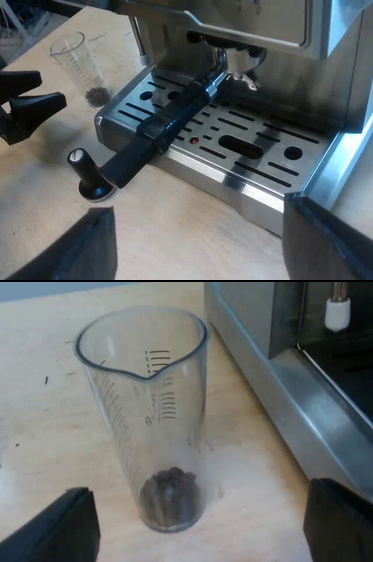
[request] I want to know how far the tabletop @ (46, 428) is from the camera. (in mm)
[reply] Measured from the camera, the tabletop @ (46, 428) is 273 mm away.
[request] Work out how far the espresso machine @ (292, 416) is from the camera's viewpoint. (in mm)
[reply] The espresso machine @ (292, 416) is at a depth of 204 mm.
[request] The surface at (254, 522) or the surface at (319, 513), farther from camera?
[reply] Comparing the surface at (319, 513) and the surface at (254, 522), the more distant object is the surface at (254, 522).
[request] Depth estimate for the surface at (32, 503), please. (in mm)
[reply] The surface at (32, 503) sits 223 mm from the camera.
